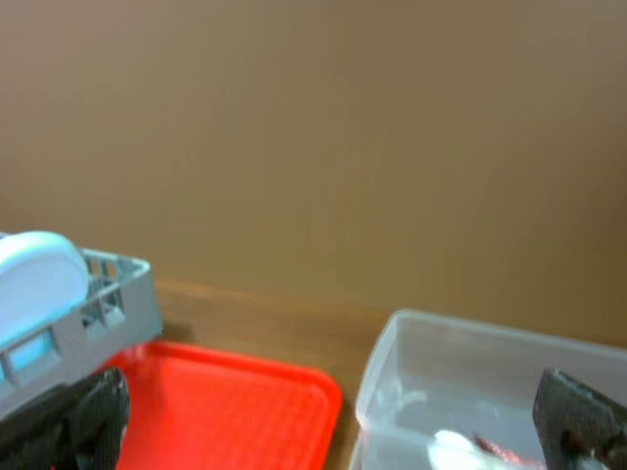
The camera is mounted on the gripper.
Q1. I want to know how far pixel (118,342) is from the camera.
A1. approx. 549 millimetres

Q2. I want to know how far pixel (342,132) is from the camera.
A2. approx. 609 millimetres

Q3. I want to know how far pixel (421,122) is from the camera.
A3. approx. 575 millimetres

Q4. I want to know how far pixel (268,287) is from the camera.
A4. approx. 733 millimetres

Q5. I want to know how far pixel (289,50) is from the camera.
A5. approx. 589 millimetres

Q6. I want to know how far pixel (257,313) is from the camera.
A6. approx. 673 millimetres

